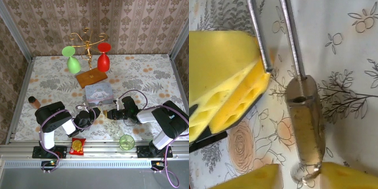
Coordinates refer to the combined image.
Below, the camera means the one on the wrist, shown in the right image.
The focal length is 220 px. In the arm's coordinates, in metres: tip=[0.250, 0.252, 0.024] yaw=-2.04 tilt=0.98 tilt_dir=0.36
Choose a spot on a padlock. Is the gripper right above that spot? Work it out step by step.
Padlock: pixel (306, 123)
Spot straight below the gripper: (303, 173)
Error right in the picture ≈ 0.010 m
Error up in the picture ≈ 0.021 m
Picture right, in the arm's axes = (cos(yaw), sin(yaw)) = (cos(-2.04), sin(-2.04)) = (-0.452, -0.892)
Picture up, in the arm's axes = (-sin(yaw), cos(yaw)) = (0.892, -0.452)
Move = error right · picture right + error up · picture up = 0.010 · (-0.452, -0.892) + 0.021 · (0.892, -0.452) = (0.014, -0.018) m
Goal = tip + move = (0.250, 0.252) + (0.014, -0.018) = (0.264, 0.234) m
Distance to move = √(0.014² + (-0.018)²) = 0.023 m
Lined up (within 0.02 m)? 0.023 ≥ 0.02, so no
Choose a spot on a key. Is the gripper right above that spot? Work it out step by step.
Key: pixel (305, 174)
Spot straight below the gripper: (303, 173)
Error right in the picture ≈ -0.014 m
Error up in the picture ≈ -0.005 m
Picture right, in the arm's axes = (cos(yaw), sin(yaw)) = (cos(-2.04), sin(-2.04)) = (-0.452, -0.892)
Picture up, in the arm's axes = (-sin(yaw), cos(yaw)) = (0.892, -0.452)
Move = error right · picture right + error up · picture up = -0.014 · (-0.452, -0.892) + (-0.005) · (0.892, -0.452) = (0.002, 0.015) m
Goal = tip + move = (0.250, 0.252) + (0.002, 0.015) = (0.252, 0.267) m
Distance to move = √(0.002² + 0.015²) = 0.015 m
Lined up (within 0.02 m)? 0.015 < 0.02, so yes
